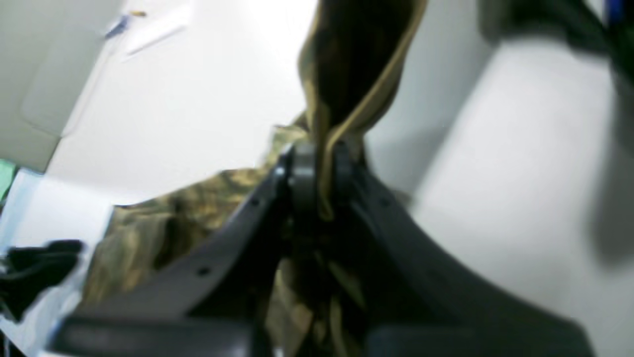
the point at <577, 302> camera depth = 168 millimeters.
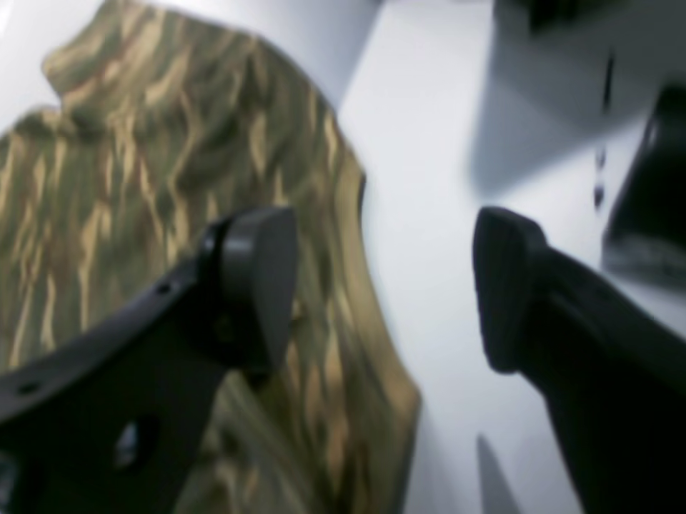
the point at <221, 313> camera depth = 89 millimeters.
